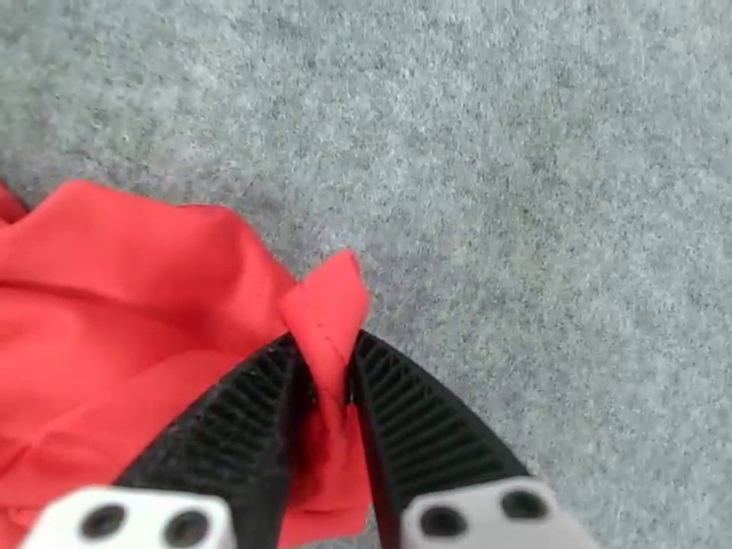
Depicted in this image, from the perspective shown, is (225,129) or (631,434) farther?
(631,434)

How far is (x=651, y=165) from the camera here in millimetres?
209

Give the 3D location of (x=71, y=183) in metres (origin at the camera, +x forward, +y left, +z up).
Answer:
(0.135, 0.074, 0.022)

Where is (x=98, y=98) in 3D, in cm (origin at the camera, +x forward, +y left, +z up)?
(14.6, 7.3, 4.7)

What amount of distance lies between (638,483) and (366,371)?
0.15 meters

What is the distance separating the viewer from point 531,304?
0.19m

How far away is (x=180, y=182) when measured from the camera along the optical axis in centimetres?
15.2

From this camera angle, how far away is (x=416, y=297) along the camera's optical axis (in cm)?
17.6

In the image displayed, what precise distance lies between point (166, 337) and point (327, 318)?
1.80 inches

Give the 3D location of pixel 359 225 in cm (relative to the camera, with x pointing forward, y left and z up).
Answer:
(17.0, 0.0, 1.4)

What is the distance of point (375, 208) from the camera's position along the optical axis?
0.17 metres

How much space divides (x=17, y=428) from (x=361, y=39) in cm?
15.0

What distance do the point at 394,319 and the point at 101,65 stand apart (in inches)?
4.53

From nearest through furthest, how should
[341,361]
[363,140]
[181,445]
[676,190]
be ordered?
[181,445]
[341,361]
[363,140]
[676,190]

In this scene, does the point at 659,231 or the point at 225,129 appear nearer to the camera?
the point at 225,129

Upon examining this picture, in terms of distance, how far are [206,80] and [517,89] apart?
109 millimetres

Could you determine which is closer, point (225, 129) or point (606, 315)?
point (225, 129)

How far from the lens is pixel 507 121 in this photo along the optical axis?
0.617 ft

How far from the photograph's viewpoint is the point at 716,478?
0.721 feet

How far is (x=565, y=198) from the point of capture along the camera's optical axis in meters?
0.20

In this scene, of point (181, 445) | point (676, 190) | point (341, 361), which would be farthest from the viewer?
point (676, 190)

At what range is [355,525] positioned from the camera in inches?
5.82

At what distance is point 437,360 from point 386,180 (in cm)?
6.4
